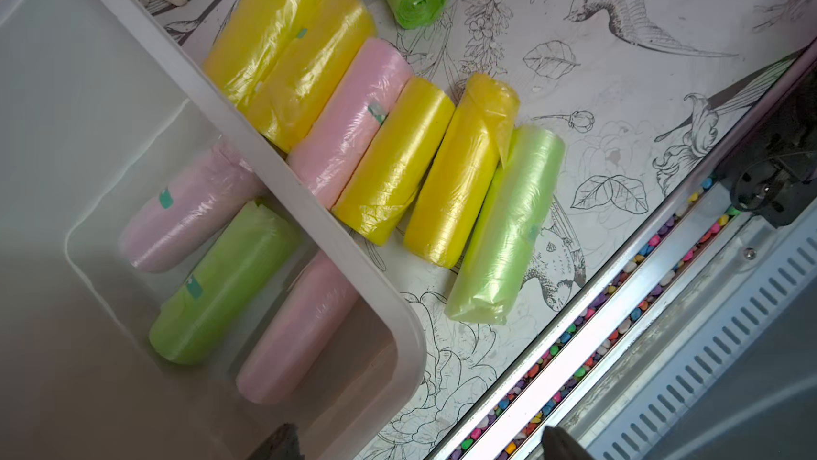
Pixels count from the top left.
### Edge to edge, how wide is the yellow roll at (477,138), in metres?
about 0.048 meters

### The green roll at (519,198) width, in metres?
about 0.048 meters

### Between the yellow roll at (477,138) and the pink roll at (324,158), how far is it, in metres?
about 0.122 meters

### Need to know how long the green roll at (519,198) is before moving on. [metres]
about 0.152 meters

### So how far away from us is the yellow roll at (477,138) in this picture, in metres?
about 0.249 meters

